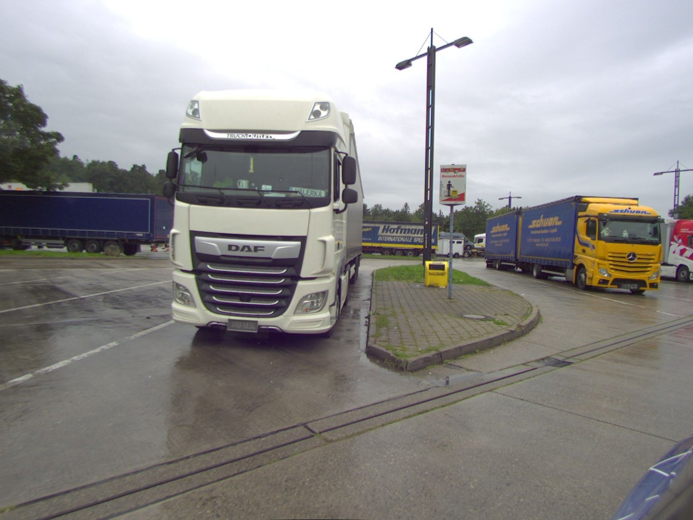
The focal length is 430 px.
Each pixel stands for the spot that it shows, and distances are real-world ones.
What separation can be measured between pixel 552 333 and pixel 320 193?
5462mm

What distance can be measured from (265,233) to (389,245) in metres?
42.4

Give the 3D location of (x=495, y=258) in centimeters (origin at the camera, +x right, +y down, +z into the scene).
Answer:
(1219, -14, 3632)

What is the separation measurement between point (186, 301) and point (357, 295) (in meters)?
7.16

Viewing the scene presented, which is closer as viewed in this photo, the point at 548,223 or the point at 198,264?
the point at 198,264

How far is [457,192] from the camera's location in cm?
1152

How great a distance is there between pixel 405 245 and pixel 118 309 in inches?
1626

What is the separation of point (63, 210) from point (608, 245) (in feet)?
99.4

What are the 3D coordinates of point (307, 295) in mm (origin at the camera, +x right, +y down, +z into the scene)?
(-570, 485, 6109)

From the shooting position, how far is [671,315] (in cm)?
1186

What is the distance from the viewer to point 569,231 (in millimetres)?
20992

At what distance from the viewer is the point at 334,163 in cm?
619

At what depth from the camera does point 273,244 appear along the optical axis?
6048 millimetres

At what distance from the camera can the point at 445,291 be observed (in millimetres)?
12851

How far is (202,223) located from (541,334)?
6.45m

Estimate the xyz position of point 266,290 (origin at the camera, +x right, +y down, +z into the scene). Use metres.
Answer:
(-1.15, 0.43, 6.12)

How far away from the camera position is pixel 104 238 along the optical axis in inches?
1068

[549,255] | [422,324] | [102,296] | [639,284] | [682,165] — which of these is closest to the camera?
[422,324]

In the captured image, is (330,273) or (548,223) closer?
(330,273)

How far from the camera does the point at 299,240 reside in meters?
6.01

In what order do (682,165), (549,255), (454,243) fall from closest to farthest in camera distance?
(549,255) < (682,165) < (454,243)

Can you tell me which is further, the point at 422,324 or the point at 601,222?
the point at 601,222

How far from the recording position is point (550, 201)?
23.3 m
